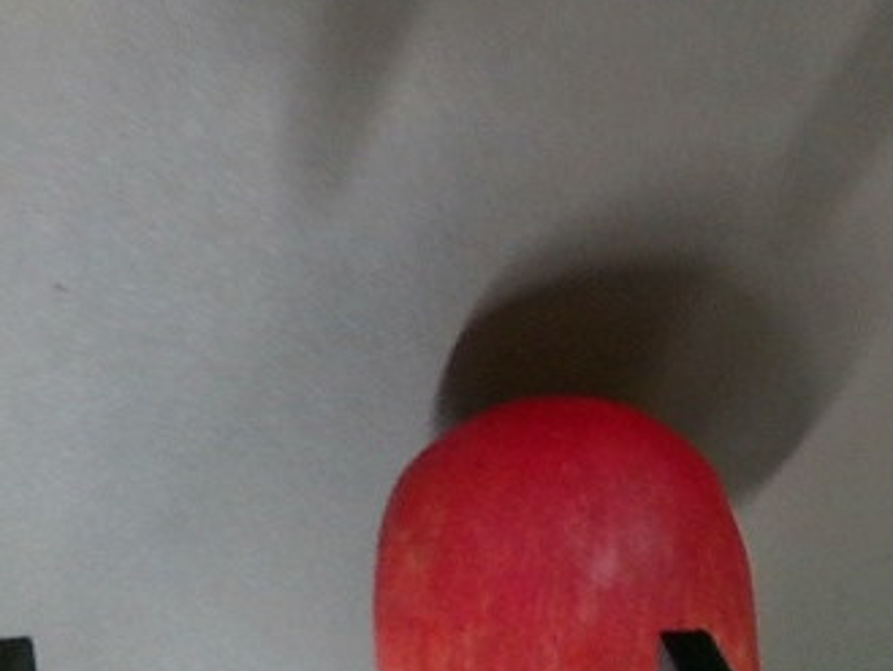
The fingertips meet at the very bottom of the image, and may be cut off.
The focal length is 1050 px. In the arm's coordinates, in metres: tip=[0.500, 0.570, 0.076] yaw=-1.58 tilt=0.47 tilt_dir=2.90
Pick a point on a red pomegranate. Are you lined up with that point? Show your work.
Red pomegranate: pixel (563, 607)
Where the gripper would land: (404, 358)
Offset right in the image ≈ 0.033 m
Offset up in the image ≈ 0.001 m
Image right, in the arm's axes = (cos(yaw), sin(yaw)) = (cos(-1.58), sin(-1.58)) = (-0.009, -1.000)
Image up, in the arm's axes = (-sin(yaw), cos(yaw)) = (1.000, -0.009)
Move = offset right × image right + offset up × image up = 0.033 × (-0.009, -1.000) + 0.001 × (1.000, -0.009) = (0.001, -0.033) m
Target = tip + move = (0.500, 0.570) + (0.001, -0.033) = (0.501, 0.537) m
Distance to move = √(0.001² + (-0.033)²) = 0.033 m
Lined up (within 0.02 m)? 0.033 ≥ 0.02, so no
